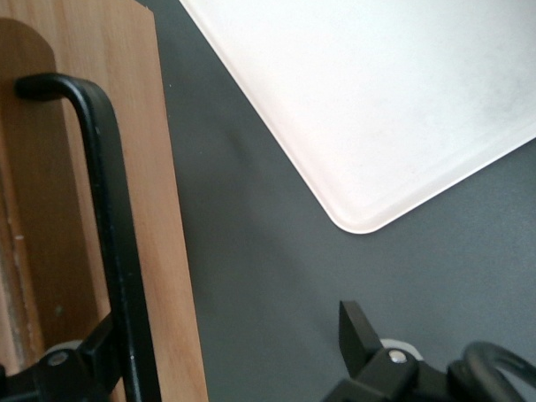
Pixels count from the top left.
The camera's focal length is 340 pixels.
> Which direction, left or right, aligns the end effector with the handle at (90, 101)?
Left
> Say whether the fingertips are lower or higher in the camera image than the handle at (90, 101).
Lower
